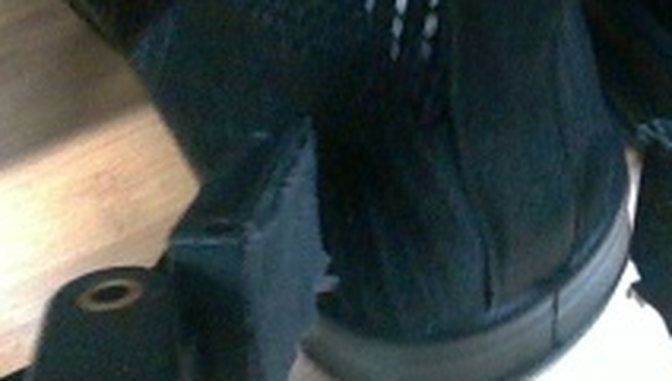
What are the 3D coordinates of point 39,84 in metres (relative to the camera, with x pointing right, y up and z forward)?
(-0.084, 0.031, 0.206)

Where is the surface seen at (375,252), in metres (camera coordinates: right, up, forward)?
(0.007, -0.010, 0.117)

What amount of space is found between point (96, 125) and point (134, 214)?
0.030 metres

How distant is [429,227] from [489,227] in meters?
0.011

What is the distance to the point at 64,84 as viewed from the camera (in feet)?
0.673

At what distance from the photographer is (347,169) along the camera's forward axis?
3.98 inches

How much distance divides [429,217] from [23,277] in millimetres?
118

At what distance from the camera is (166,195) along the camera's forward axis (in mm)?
188

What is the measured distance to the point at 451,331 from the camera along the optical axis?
0.133 meters

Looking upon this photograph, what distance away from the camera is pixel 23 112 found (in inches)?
8.00

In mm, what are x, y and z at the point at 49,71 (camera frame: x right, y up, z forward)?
(-82, 35, 207)

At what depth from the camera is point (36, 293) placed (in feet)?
0.601

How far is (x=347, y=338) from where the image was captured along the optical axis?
14.0cm

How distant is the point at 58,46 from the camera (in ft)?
0.690

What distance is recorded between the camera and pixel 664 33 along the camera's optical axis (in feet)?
0.480
